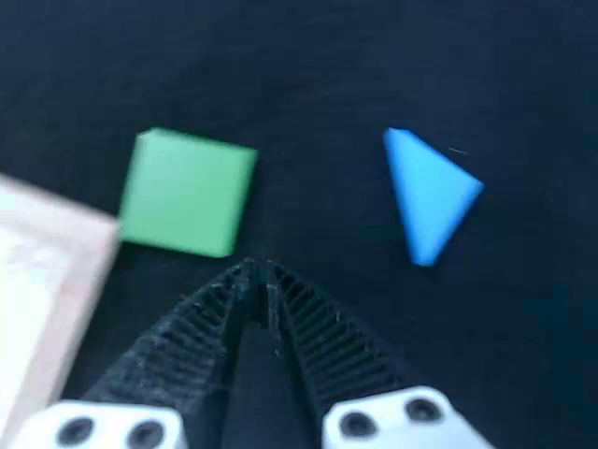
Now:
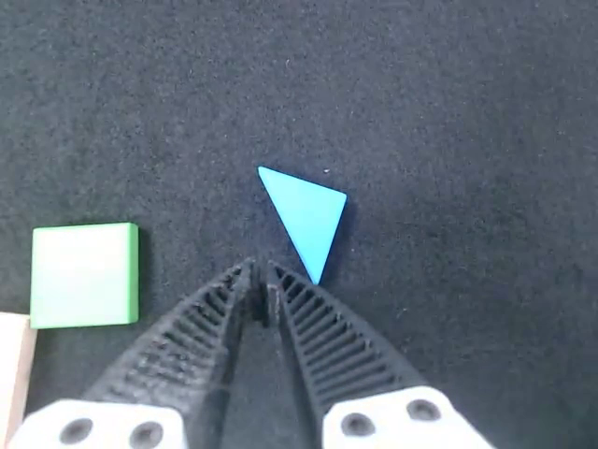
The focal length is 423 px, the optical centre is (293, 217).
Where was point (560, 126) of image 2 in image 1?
out of view
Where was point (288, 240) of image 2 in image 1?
[402, 213]
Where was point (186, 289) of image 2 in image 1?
[286, 236]
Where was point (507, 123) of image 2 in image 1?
out of view
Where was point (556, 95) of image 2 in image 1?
out of view
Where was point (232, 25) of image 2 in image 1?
out of view
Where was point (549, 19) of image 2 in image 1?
out of view
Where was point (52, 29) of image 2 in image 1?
out of view
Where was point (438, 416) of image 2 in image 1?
on the gripper
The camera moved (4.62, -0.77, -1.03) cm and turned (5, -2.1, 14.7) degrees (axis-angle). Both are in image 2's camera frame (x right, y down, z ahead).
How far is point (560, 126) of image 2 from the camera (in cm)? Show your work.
Match in image 1: out of view, so can't triangulate
Depth ≈ 16.4 cm
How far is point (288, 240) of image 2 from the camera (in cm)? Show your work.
Match in image 1: (402, 213)
Lens distortion: small
Corrected for the turn = (402, 213) rotated by (-5, 2.1, -14.7) degrees = (419, 220)
Shift in x = 419 − 288 = 131 px
Pixels from centre = 419 − 293 = 126 px
Depth = (focal length × move right − pixels from centre × move ahead) / shift = (423 × 4.62 − 126 × (-1.03)) / 131 = (1954.26 − (-129.78)) / 131 = 2084.04 / 131 = 15.9 cm
